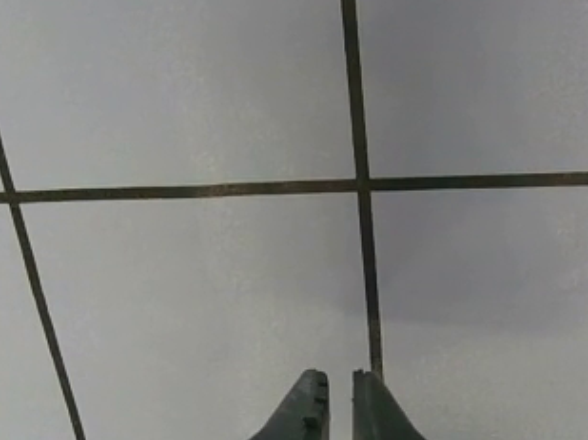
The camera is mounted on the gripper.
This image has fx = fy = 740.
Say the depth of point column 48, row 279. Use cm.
18.5 cm.
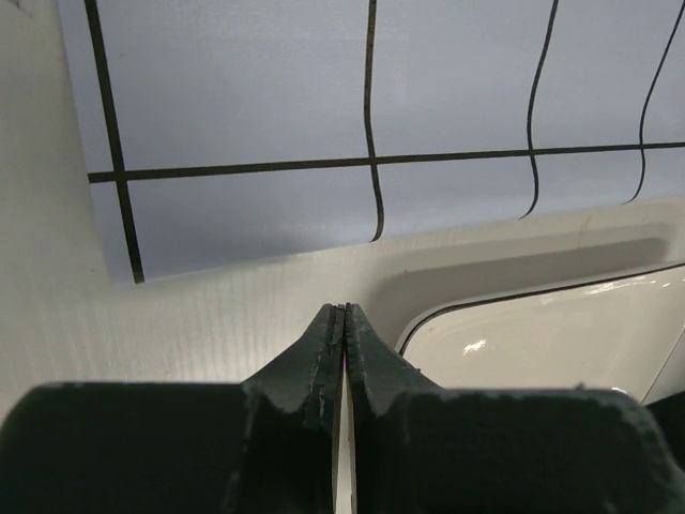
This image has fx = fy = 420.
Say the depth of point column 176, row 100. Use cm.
11.9 cm.
